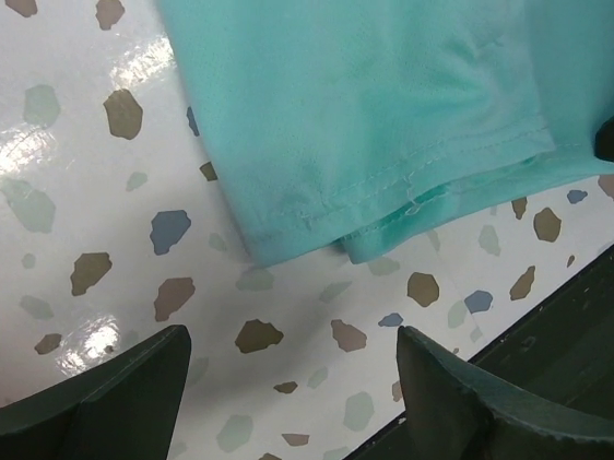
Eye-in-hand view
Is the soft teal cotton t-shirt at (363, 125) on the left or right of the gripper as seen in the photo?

Right.

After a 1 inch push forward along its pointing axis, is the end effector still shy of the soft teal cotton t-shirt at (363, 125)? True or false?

True.

